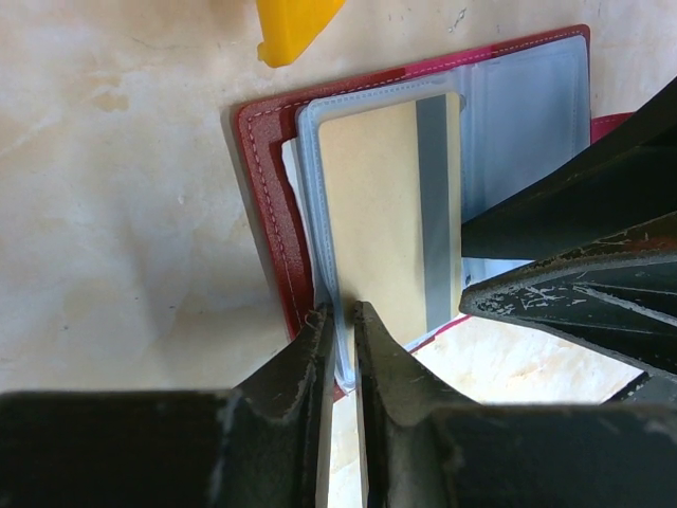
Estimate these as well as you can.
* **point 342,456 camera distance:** 17.5 cm
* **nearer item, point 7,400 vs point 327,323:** point 7,400
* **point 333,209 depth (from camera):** 13.6 cm
